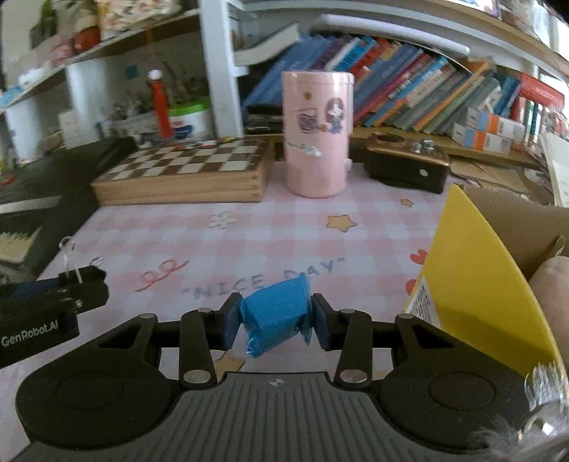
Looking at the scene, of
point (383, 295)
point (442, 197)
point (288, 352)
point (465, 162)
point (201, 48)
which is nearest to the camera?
point (288, 352)

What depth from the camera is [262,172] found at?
349mm

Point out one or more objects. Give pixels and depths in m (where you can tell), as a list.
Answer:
- pink cylinder holder (316, 135): 0.295 m
- cardboard box (515, 220)
- blue packet (275, 314): 0.121 m
- chessboard box (185, 178): 0.335 m

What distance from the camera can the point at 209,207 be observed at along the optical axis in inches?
13.67

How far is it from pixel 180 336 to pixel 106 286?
0.124 meters

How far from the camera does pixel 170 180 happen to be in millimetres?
338

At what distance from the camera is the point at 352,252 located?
0.857 feet

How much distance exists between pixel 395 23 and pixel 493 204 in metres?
0.517

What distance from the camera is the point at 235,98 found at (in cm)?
40.3

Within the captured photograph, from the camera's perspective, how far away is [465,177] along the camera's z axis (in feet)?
1.247

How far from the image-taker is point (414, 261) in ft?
0.798

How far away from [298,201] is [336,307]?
0.171 metres

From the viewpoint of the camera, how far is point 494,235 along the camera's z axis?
8.9 cm

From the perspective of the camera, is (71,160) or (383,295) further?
(71,160)

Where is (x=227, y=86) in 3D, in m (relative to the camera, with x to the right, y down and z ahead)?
(-0.079, -0.248, 0.387)

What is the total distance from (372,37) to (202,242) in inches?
18.68

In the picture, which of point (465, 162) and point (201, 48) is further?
point (201, 48)

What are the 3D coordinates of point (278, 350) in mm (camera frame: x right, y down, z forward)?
(3, 84, 183)
